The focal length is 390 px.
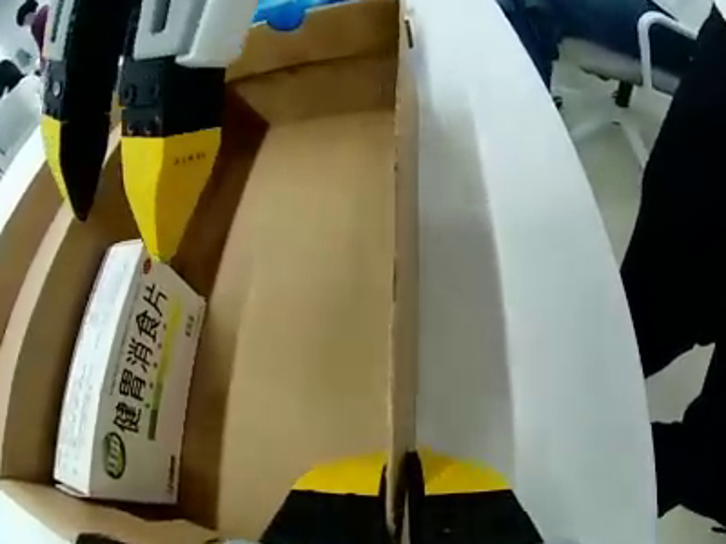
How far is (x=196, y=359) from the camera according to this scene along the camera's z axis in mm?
199

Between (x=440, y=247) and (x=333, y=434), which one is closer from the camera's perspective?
(x=333, y=434)

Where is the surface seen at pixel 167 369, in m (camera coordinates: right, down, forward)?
(-0.100, 0.047, 0.173)

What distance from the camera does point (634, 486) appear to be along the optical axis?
0.116 m

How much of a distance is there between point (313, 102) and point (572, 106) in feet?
4.359

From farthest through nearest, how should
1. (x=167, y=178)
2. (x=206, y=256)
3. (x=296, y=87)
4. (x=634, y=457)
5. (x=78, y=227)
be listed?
1. (x=296, y=87)
2. (x=206, y=256)
3. (x=78, y=227)
4. (x=634, y=457)
5. (x=167, y=178)

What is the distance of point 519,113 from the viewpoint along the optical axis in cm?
24.5

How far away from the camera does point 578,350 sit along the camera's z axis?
0.155m

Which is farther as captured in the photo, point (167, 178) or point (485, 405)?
point (485, 405)

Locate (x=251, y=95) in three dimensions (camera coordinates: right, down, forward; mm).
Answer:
(-88, -137, 269)

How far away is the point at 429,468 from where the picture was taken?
0.089m

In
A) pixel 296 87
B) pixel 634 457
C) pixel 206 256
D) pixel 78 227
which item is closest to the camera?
pixel 634 457

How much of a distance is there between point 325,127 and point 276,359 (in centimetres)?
17.7

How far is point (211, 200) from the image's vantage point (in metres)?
0.264

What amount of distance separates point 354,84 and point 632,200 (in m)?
1.136

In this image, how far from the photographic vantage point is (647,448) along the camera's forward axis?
0.401 ft

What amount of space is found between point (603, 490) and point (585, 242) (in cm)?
12.7

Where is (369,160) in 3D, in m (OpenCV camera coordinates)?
(0.003, -0.073, 0.244)

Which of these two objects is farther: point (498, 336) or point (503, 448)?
point (498, 336)

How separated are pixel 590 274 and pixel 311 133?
21.4cm

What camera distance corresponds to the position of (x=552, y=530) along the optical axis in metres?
0.118

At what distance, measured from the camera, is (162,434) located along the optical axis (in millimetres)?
158

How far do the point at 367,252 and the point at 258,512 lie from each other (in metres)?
0.143
